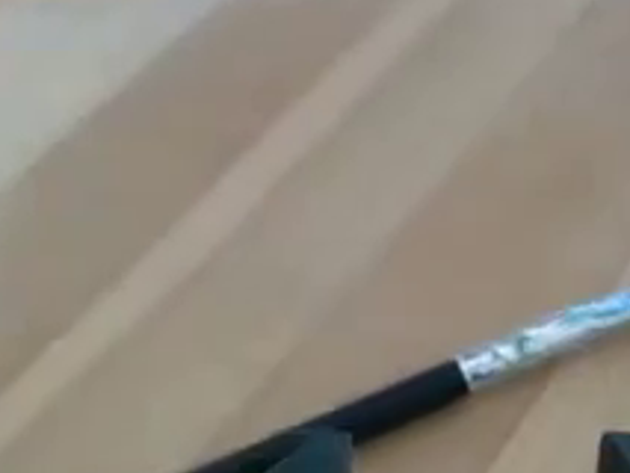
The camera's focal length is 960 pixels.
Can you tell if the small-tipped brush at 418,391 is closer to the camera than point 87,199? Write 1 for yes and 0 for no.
1
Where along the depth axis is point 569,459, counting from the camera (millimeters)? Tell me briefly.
Point 569,459 is at a depth of 166 millimeters.
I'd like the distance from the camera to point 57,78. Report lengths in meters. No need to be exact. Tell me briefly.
Point 57,78 has a depth from the camera of 0.27 meters.
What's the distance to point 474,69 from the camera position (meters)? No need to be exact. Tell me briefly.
Point 474,69 sits 0.24 meters from the camera.
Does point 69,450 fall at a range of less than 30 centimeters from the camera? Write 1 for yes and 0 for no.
1
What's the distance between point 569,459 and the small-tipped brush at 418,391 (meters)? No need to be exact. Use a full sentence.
The real-world distance between point 569,459 and the small-tipped brush at 418,391 is approximately 0.03 meters.
